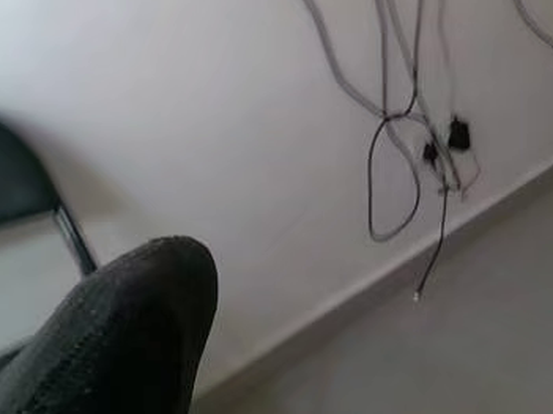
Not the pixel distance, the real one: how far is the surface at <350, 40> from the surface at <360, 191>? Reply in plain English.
About 27.5 centimeters, straight-line.

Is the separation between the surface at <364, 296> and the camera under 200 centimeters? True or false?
true

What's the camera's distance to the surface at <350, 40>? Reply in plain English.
The depth is 103.0 centimeters.

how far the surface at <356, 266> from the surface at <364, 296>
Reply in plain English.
Straight line: 6.3 centimeters.

